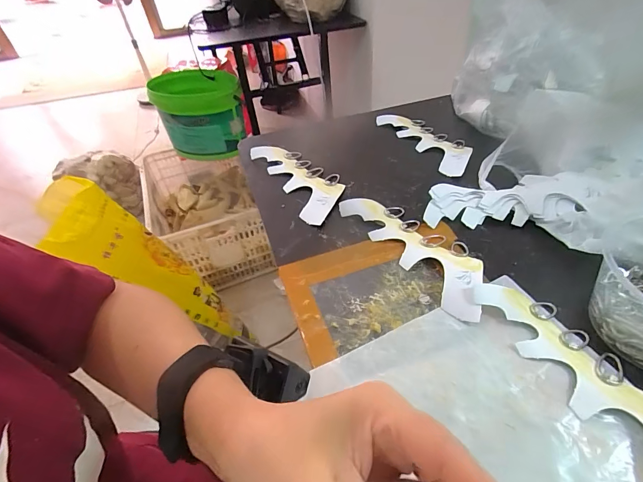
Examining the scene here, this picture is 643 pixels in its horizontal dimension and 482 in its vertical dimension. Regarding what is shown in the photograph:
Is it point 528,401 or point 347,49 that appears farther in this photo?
point 347,49

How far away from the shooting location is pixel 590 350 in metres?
0.309

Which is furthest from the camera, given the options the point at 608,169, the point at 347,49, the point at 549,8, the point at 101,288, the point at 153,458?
the point at 347,49

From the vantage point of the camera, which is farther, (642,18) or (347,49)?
(347,49)

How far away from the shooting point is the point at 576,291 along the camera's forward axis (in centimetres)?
35.9

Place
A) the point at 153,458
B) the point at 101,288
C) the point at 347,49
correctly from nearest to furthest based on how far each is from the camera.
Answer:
the point at 101,288 → the point at 153,458 → the point at 347,49

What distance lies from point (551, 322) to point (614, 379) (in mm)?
64

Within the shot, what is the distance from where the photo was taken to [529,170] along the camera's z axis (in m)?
0.496

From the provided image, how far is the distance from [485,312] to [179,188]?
1.542 metres

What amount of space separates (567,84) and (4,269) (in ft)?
2.274

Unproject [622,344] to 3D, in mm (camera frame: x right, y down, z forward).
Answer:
(268, 93, 298)

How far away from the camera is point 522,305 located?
0.341m

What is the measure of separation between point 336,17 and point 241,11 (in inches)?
16.67

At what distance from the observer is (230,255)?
129.2 centimetres

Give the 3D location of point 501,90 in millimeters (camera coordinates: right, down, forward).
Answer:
(293, -244, 551)

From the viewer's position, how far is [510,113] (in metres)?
0.549

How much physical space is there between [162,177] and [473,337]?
1575 mm

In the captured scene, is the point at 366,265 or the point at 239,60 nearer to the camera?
the point at 366,265

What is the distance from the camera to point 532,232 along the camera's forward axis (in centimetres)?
42.5

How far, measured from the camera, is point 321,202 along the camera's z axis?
493 millimetres

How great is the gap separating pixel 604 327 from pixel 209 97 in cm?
137.7

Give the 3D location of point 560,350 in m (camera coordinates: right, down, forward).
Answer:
(0.220, 0.101, 0.309)

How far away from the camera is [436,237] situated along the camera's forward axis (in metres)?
0.427
